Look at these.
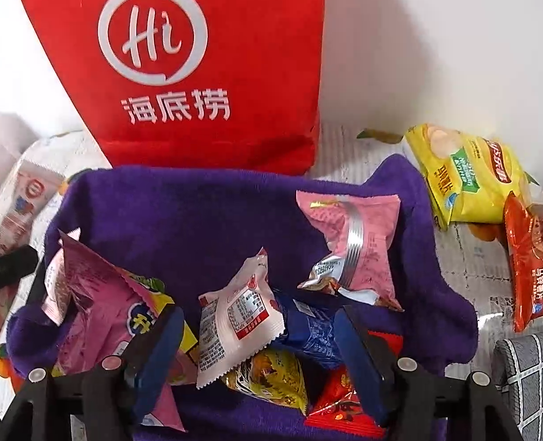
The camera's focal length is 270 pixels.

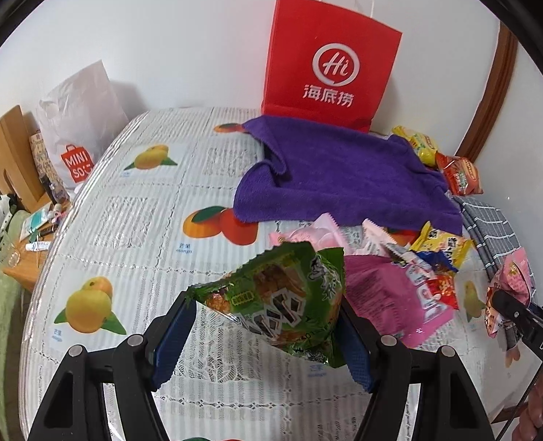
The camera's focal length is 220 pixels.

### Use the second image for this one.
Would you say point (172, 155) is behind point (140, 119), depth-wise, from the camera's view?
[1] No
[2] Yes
[1] No

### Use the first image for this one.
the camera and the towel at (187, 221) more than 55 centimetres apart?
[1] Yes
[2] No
[2] No

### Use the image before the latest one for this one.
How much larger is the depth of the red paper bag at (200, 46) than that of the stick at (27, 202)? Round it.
3 centimetres

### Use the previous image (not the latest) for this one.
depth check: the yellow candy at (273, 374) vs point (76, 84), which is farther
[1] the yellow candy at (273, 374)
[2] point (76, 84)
[2] point (76, 84)

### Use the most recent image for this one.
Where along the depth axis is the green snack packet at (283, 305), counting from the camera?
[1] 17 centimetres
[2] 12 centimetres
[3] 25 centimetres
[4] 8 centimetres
[4] 8 centimetres

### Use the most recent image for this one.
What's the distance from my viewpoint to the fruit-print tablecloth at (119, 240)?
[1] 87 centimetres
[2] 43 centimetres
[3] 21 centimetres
[3] 21 centimetres

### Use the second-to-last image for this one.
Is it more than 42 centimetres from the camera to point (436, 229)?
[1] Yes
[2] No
[2] No

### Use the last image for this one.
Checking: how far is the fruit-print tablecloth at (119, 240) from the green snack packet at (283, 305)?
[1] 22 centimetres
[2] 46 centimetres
[1] 22 centimetres

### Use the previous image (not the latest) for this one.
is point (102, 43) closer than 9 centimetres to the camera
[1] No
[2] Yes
[1] No

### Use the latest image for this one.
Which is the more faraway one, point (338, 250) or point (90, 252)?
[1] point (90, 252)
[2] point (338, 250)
[1] point (90, 252)

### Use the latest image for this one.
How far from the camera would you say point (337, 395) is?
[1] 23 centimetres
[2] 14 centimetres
[2] 14 centimetres

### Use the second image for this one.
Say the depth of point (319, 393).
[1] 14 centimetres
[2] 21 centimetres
[1] 14 centimetres

